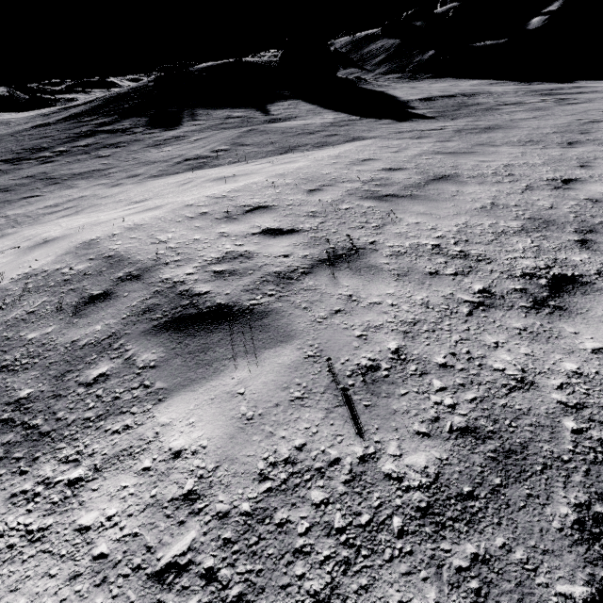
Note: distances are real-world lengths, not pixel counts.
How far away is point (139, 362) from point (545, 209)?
5915 millimetres

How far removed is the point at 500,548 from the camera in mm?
1367

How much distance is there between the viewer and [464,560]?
1342 millimetres

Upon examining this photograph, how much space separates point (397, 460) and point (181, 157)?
13090 millimetres

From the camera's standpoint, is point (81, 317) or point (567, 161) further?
point (567, 161)

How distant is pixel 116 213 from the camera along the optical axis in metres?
6.23

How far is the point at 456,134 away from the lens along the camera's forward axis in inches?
404

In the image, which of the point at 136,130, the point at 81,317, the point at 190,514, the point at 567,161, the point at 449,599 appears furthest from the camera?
the point at 136,130

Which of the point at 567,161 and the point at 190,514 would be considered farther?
the point at 567,161

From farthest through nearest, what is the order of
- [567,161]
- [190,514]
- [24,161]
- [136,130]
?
[136,130]
[24,161]
[567,161]
[190,514]

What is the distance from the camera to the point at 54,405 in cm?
229

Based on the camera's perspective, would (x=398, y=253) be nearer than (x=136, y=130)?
Yes

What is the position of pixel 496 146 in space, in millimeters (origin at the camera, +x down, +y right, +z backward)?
(-4430, 5561, -8617)

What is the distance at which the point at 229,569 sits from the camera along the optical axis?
52.9 inches

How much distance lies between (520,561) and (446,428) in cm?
62

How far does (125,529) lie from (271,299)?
1.90 m

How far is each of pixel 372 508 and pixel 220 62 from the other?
1359 inches

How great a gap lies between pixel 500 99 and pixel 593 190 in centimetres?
1505

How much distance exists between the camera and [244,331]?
258 cm

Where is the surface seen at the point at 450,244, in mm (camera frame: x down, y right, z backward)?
(-723, 1894, -3824)

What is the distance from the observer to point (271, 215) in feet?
15.7

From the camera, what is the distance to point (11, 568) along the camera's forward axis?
1.43 meters

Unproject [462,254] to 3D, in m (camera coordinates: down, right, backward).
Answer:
(-0.56, 1.91, -3.59)
